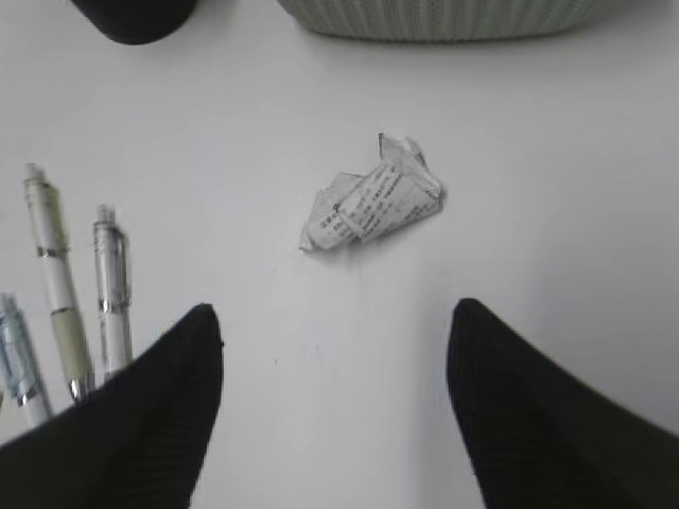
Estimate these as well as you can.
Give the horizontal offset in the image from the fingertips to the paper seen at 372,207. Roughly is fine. 19 mm to the right
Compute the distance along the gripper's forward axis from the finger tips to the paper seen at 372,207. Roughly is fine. around 122 mm
